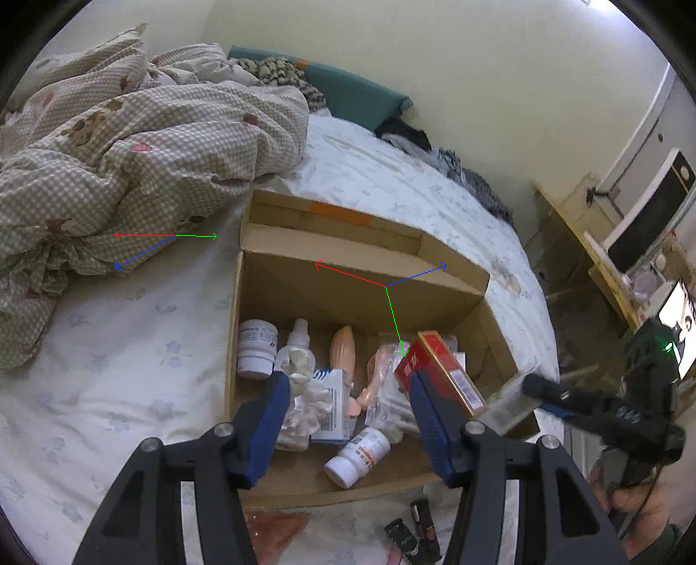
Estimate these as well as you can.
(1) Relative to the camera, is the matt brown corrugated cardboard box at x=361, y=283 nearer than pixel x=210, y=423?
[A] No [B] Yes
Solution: [A]
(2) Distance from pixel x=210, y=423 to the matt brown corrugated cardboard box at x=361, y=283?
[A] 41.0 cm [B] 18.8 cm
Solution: [B]
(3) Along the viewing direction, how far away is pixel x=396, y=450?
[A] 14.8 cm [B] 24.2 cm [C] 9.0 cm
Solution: [B]
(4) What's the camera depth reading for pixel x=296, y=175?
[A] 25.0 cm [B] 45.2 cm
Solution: [B]
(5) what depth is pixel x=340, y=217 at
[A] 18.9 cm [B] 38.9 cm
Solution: [B]
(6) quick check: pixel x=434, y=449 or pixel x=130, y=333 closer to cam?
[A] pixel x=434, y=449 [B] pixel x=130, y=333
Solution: [A]
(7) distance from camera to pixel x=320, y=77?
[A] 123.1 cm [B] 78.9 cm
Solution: [B]
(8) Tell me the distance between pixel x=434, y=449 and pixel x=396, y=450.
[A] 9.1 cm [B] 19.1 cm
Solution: [B]
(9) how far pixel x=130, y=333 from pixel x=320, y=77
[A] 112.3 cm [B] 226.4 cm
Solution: [A]
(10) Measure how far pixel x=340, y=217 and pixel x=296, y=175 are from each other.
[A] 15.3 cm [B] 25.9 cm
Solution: [A]
